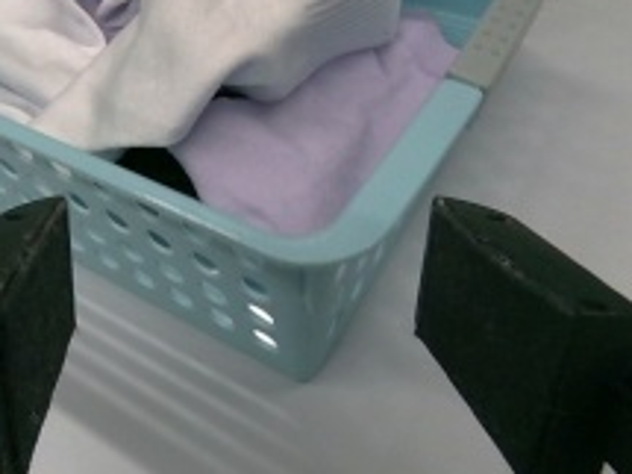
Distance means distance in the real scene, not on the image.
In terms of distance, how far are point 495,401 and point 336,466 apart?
0.114 m

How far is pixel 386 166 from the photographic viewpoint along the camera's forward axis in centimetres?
14.7

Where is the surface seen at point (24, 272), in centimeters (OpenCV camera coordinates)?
(-3.6, 0.4, 7.4)

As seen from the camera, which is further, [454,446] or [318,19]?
[318,19]

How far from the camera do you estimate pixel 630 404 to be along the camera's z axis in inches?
2.99

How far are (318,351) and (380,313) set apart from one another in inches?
1.42

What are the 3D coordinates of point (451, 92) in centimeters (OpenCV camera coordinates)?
(3.1, -3.5, 16.0)

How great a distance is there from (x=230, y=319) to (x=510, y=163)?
0.128 metres

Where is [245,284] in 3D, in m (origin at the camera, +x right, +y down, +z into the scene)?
(-0.018, 0.012, 0.163)

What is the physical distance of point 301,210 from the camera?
21.5 cm

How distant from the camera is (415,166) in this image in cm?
14.7

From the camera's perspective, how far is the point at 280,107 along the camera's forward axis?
0.241 metres

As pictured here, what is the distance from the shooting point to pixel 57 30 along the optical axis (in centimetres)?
28.4

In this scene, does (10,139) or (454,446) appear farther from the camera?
(454,446)

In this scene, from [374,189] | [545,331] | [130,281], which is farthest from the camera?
[130,281]

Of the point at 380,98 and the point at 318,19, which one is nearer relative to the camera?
the point at 318,19

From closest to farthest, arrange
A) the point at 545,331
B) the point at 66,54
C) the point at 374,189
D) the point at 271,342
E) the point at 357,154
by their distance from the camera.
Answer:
the point at 545,331 < the point at 374,189 < the point at 271,342 < the point at 357,154 < the point at 66,54

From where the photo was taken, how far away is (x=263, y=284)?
157mm

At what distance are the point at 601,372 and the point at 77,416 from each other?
0.166m

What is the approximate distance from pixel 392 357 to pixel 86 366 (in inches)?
3.95

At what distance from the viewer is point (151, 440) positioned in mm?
194

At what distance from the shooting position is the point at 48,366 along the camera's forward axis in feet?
0.270

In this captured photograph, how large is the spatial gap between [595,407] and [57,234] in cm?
7.1
